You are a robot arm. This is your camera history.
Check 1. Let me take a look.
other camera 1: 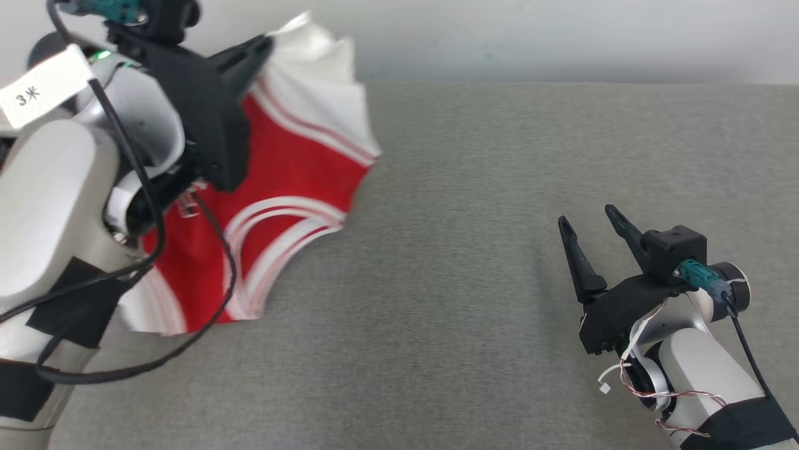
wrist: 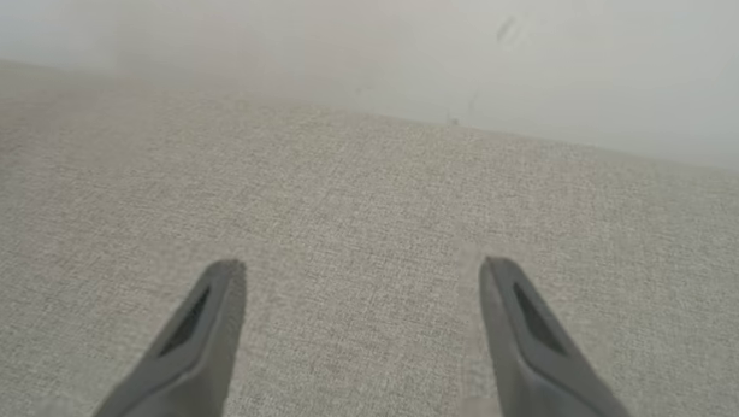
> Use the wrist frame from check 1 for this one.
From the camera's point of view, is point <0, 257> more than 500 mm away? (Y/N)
N.
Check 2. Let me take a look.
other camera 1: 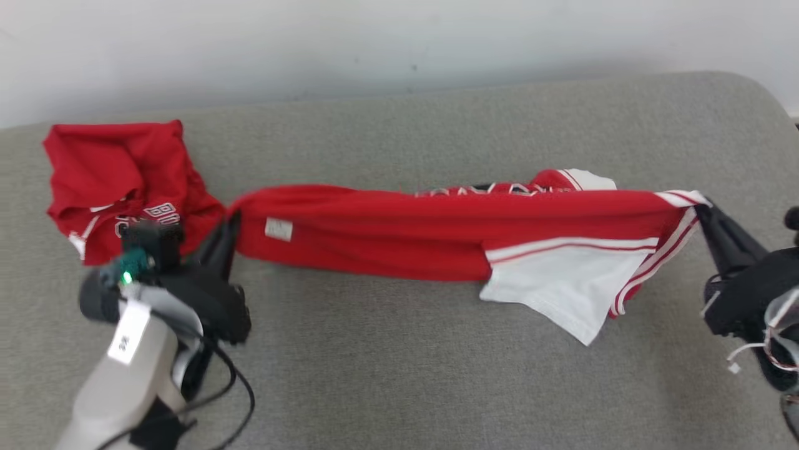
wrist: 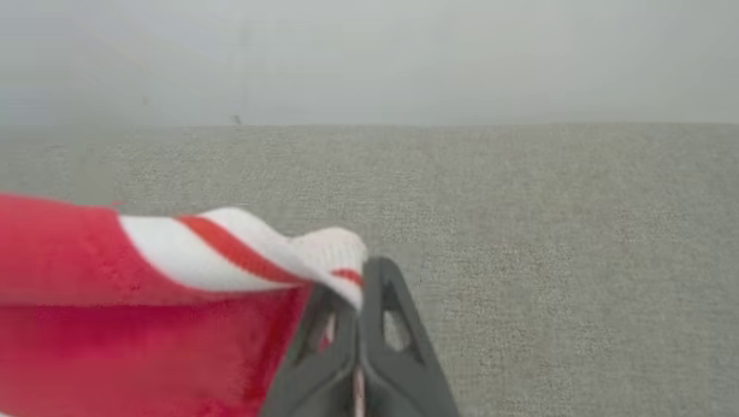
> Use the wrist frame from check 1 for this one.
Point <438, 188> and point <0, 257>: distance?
191 mm or so.
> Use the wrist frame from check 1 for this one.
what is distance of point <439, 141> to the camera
Estimated at 334 mm.
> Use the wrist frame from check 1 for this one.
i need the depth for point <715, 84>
Around 432 mm.
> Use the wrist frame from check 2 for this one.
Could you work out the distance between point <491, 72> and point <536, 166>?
They're about 197 mm apart.
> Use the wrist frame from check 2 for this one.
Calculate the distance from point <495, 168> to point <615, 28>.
The distance is about 222 mm.
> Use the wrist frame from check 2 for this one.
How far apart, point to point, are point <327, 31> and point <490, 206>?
Around 264 mm.
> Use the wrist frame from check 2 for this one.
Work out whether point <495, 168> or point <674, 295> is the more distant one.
The more distant is point <495, 168>.
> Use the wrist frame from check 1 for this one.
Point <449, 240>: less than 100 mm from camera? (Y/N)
N.
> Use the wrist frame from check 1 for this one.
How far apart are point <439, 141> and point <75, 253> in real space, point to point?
They're about 192 mm apart.
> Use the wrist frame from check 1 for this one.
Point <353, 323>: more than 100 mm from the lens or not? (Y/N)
Y.
